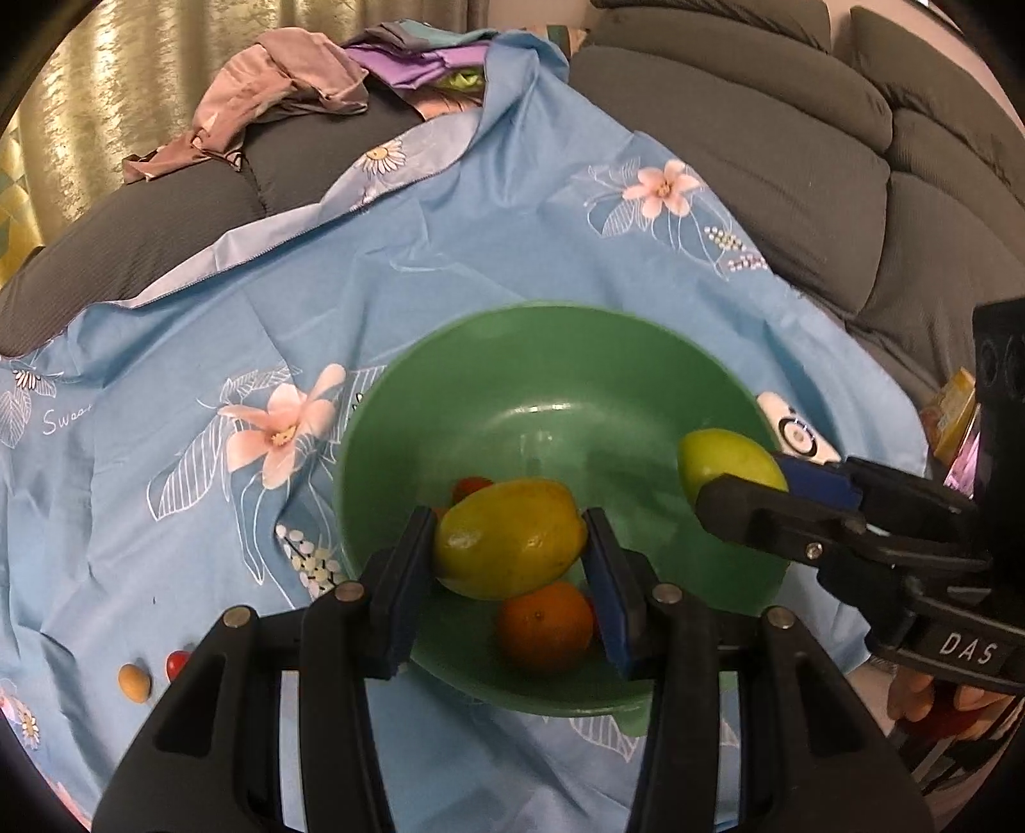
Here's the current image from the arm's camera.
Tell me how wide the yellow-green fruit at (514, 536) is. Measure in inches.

1.7 in.

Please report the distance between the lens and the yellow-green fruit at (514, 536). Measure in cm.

9.8 cm.

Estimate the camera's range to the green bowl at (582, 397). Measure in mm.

252 mm.

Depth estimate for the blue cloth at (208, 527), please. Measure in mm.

194 mm.

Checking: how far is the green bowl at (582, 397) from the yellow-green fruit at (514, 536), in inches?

6.6 in.

